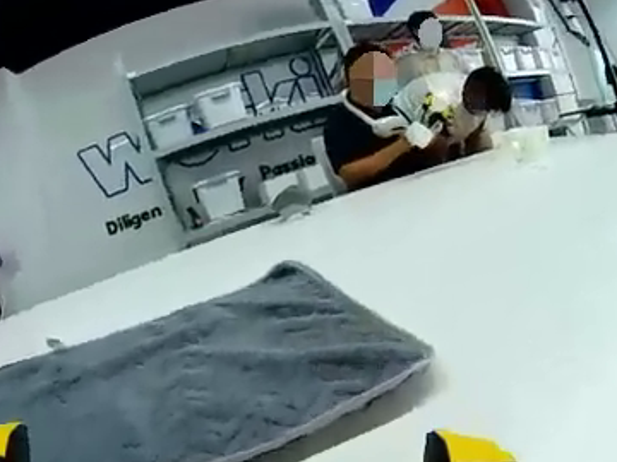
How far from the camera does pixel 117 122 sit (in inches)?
106.86

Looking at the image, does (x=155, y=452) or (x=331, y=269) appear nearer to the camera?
(x=155, y=452)

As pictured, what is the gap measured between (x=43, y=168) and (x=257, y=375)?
10.479 ft

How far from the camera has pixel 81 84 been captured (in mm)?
2551

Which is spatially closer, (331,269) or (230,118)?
(331,269)

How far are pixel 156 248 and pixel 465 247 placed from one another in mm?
2907

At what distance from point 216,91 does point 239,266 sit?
201.5 centimetres

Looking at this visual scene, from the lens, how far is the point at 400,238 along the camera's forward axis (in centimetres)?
47.7

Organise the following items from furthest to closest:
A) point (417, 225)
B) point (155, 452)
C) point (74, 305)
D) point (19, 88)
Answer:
point (19, 88)
point (74, 305)
point (417, 225)
point (155, 452)

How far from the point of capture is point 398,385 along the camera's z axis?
186 millimetres

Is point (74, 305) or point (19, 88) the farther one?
point (19, 88)

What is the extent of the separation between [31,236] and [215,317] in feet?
9.811

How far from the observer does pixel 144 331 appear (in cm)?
38.7

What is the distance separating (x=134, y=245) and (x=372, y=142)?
2.247 meters

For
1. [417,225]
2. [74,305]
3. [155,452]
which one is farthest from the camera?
[74,305]

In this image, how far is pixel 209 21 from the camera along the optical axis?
2.915 meters

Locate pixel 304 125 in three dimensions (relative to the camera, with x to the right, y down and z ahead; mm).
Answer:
(-13, -1000, 3332)

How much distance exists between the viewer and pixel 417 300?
11.34 inches

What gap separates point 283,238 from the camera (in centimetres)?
72.7

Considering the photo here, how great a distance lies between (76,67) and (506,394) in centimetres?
356.1

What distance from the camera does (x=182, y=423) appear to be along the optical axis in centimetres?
19.4

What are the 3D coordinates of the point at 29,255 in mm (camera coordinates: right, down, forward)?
(-2332, 171, 2375)

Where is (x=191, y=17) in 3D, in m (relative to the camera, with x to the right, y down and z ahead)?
(-0.984, -2.060, 2.851)
